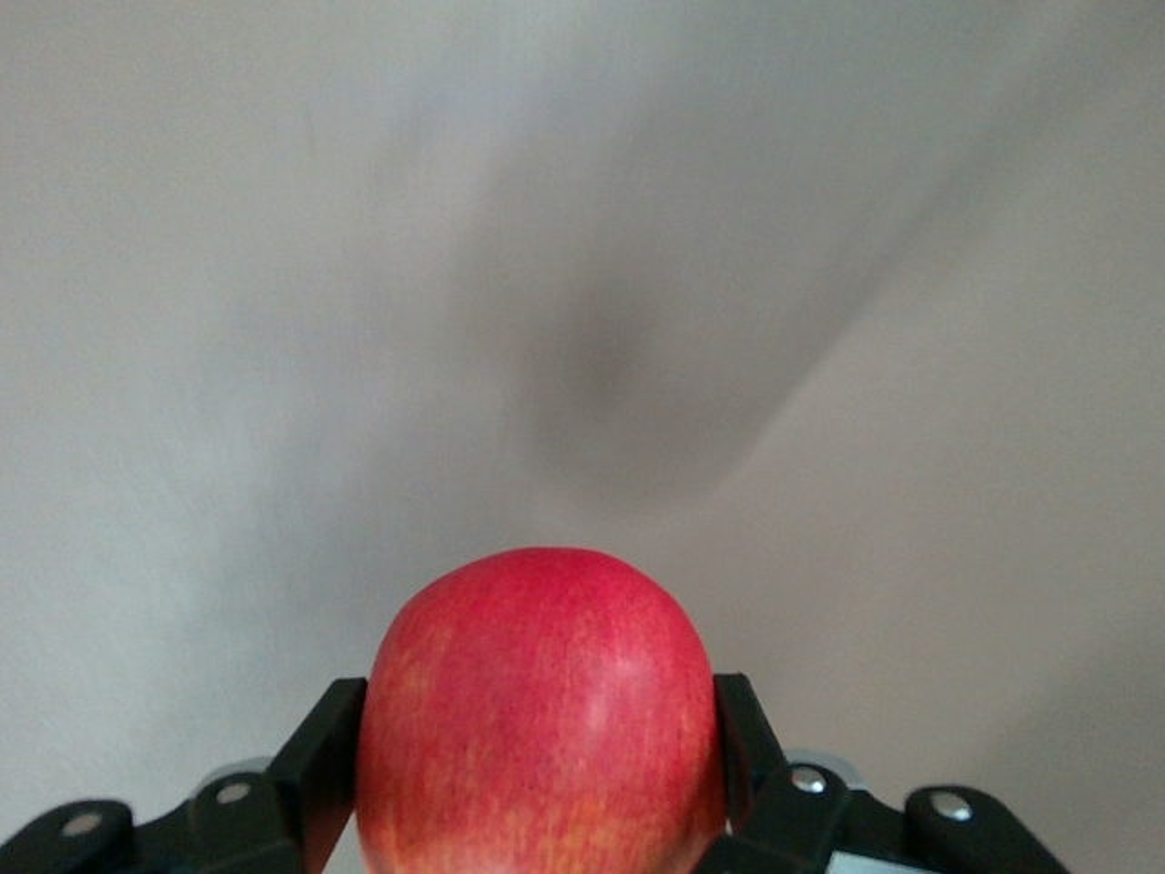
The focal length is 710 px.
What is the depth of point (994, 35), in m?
0.20
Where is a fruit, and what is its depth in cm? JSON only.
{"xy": [539, 738], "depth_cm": 11.8}
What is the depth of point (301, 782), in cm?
11.7
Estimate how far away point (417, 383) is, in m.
0.22
